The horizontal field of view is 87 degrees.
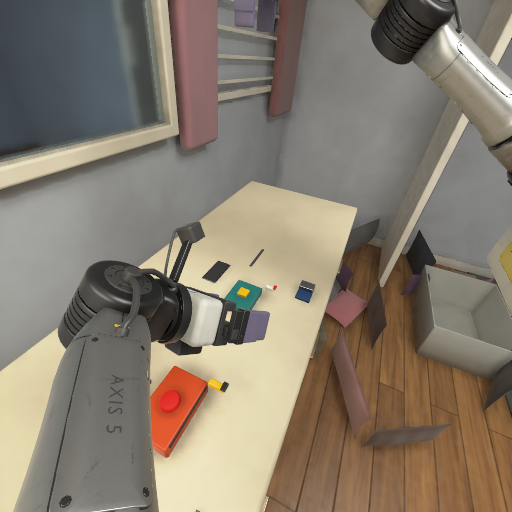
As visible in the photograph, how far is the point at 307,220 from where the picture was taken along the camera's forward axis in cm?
106.2

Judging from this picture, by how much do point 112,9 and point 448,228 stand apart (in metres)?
2.734

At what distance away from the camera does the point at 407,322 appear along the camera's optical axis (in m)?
1.970

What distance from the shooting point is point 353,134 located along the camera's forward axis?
231.8 cm

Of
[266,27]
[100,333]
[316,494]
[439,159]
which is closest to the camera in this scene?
[100,333]

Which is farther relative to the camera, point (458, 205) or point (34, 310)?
point (458, 205)

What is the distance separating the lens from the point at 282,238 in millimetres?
944

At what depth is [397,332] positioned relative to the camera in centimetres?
188.9

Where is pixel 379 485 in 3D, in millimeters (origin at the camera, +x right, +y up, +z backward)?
(552, -1026, -1196)

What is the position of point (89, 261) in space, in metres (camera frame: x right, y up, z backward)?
(-0.632, -0.021, -1.015)

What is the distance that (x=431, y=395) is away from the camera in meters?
1.545

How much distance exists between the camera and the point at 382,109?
214.1cm

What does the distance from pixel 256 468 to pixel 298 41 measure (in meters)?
2.463

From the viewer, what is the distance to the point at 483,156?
203.8 centimetres

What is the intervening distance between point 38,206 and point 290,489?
4.764ft

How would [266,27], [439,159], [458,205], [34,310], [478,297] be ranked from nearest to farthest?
[266,27]
[34,310]
[439,159]
[478,297]
[458,205]

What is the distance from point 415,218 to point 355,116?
40.40 inches

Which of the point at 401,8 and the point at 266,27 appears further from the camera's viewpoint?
the point at 266,27

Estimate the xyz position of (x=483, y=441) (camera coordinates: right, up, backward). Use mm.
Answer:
(1169, -953, -1374)

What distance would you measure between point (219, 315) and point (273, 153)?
2437 millimetres

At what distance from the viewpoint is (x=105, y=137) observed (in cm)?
86.4

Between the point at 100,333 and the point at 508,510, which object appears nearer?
the point at 100,333

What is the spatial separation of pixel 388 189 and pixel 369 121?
0.615m
